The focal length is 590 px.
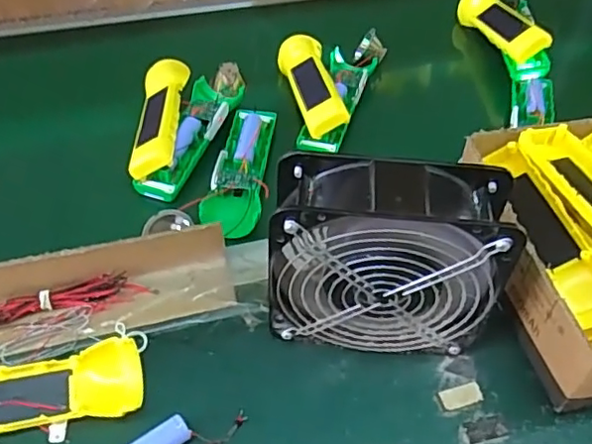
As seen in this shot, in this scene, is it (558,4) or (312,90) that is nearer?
(312,90)

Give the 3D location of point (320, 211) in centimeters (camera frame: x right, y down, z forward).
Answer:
(1.4, -0.6, 34.5)

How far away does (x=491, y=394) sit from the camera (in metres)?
0.427

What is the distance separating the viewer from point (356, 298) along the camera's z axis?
1.283 feet

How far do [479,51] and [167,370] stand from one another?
0.593 m

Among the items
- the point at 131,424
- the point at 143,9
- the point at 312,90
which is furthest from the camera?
the point at 143,9

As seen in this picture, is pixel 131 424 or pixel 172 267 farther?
pixel 172 267

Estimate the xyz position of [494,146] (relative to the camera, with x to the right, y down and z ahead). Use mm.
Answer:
(167, -64, 500)

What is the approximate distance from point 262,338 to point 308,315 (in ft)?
0.188

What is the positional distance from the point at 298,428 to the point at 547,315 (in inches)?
7.29

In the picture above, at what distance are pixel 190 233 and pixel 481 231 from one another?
22.8cm

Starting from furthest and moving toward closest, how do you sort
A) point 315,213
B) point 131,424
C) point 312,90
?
point 312,90, point 131,424, point 315,213

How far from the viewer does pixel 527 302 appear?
0.423 m

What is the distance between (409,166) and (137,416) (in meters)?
0.248

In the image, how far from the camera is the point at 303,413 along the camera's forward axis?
0.414m

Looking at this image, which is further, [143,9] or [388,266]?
[143,9]

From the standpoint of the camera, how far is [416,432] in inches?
16.10

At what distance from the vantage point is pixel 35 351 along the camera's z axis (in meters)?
0.438

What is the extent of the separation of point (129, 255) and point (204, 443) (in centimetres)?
15.5

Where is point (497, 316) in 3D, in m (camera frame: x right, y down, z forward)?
(0.154, 0.072, 0.453)

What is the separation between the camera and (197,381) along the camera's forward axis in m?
0.428

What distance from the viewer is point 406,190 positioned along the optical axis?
35.3 cm

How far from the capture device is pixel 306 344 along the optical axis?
448 millimetres
